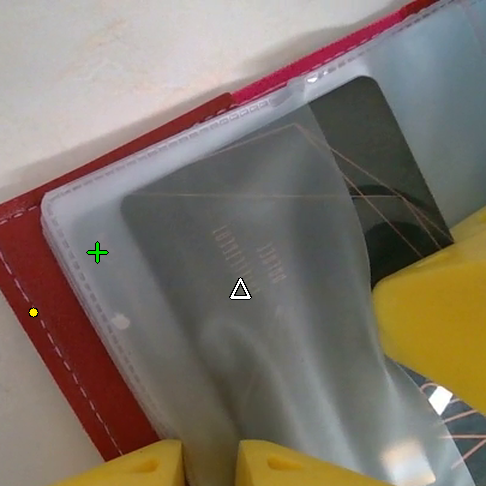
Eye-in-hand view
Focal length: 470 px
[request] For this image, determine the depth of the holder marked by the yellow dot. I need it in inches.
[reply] 3.6 inches
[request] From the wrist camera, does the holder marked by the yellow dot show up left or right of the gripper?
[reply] Left
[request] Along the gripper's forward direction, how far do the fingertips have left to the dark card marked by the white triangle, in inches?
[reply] 0.6 inches
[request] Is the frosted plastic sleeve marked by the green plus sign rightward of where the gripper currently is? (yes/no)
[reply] No
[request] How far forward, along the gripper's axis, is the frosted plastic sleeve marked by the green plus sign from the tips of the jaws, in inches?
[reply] 0.5 inches
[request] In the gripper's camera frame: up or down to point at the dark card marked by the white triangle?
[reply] Up
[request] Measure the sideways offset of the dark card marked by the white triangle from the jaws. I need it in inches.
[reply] 0.2 inches to the right
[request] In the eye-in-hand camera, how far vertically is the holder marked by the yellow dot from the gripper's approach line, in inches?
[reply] 1.1 inches up
